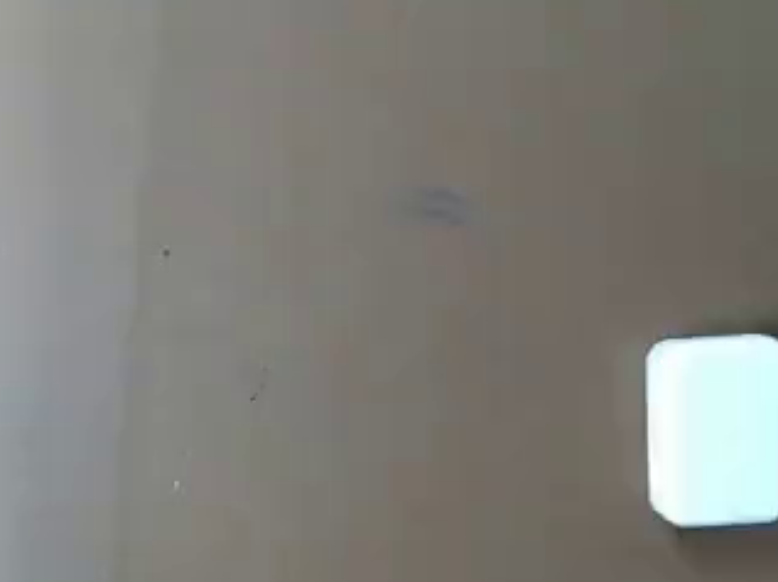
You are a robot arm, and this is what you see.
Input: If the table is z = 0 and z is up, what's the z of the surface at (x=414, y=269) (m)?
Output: 0.000
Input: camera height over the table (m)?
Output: 0.573
